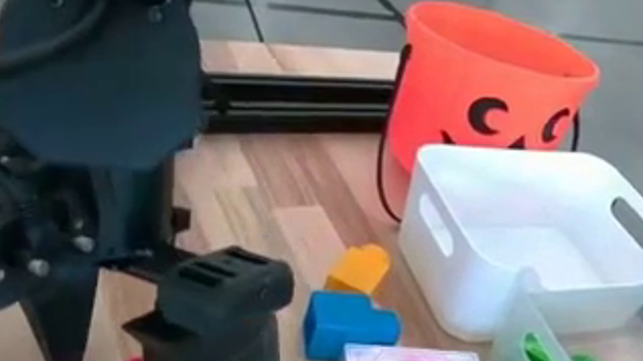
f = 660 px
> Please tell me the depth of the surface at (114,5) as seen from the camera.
0.217 meters
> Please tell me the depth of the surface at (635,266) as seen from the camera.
0.509 meters
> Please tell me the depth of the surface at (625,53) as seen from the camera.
3.918 meters
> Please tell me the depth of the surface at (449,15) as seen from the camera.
0.610 meters
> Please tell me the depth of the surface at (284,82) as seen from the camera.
0.663 meters
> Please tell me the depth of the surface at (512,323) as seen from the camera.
0.412 meters
